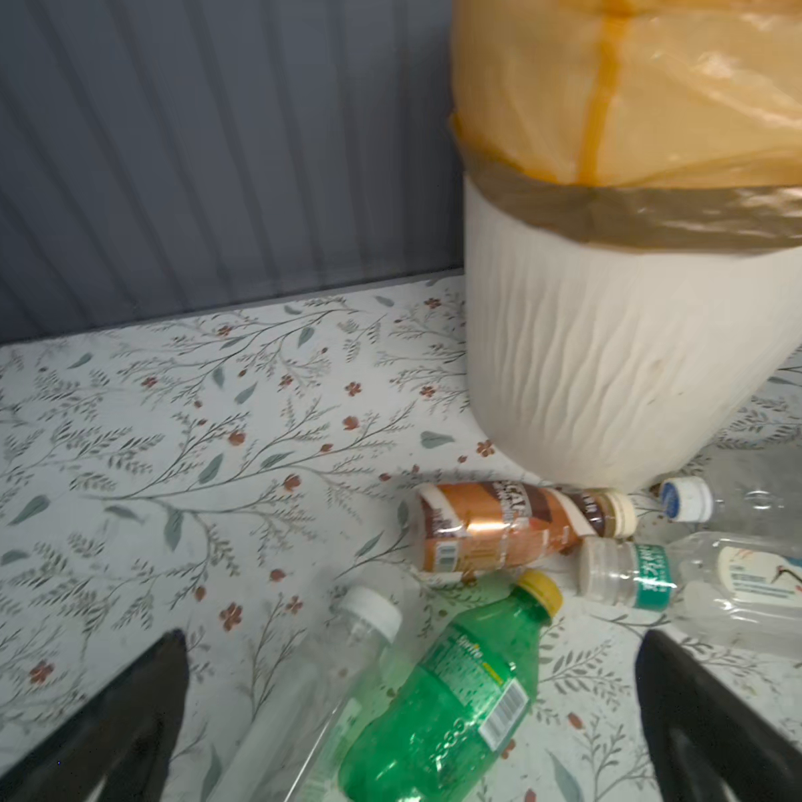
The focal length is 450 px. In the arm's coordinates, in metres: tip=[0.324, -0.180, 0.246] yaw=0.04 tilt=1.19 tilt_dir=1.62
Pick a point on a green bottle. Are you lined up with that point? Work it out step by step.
Green bottle: pixel (424, 753)
Going straight down, the gripper lands at: (420, 758)
Gap right in the picture: about 0.002 m
Gap up in the picture: about 0.002 m
Picture right, in the arm's axes = (cos(yaw), sin(yaw)) = (cos(0.04), sin(0.04)) = (0.999, 0.040)
Picture up, in the arm's axes = (-sin(yaw), cos(yaw)) = (-0.040, 0.999)
Move = gap right * picture right + gap up * picture up = 0.002 * (0.999, 0.040) + 0.002 * (-0.040, 0.999) = (0.002, 0.002) m
Target = tip + move = (0.324, -0.180) + (0.002, 0.002) = (0.326, -0.178) m
Distance to move = sqrt(0.002^2 + 0.002^2) = 0.003 m
Lined up (within 0.02 m)? 0.003 < 0.02, so yes
